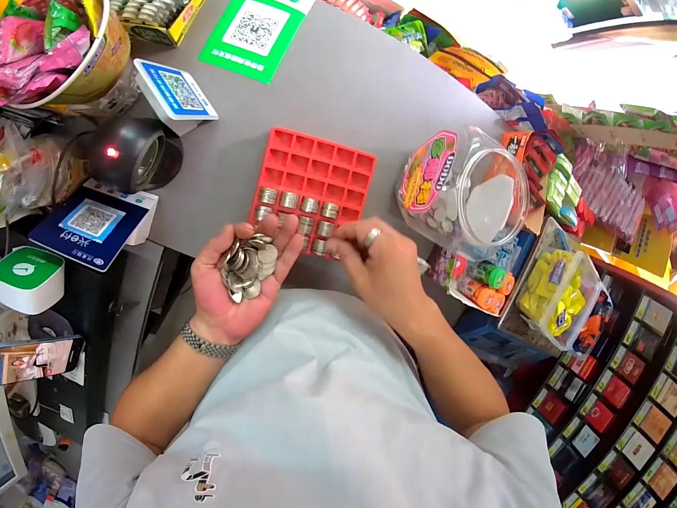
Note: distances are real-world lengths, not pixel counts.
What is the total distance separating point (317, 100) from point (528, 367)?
1042 mm

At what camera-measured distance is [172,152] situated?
14.63 inches

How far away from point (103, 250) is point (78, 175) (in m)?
0.163

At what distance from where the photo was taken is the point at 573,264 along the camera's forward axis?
1.370 feet

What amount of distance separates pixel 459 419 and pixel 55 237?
23.29 inches

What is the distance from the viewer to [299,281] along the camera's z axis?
0.503 metres

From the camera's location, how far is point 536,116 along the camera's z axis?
510 millimetres

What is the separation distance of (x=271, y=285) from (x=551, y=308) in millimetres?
440

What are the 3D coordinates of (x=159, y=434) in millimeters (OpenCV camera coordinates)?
(-216, 229, 295)

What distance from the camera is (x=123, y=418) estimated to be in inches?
10.95

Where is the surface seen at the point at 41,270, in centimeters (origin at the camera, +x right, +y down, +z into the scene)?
(-34.7, 1.9, 24.3)

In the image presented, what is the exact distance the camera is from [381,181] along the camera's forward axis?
493 mm

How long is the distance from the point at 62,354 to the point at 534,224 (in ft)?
2.488

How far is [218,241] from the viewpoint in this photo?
1.024ft

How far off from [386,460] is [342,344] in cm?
15.2

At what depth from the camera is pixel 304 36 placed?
1.293ft

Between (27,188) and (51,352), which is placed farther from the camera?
(51,352)

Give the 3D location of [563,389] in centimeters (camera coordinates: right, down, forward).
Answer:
(59.9, 33.6, 59.4)

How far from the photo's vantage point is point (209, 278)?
0.309 m

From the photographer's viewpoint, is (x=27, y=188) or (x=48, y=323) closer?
(x=27, y=188)
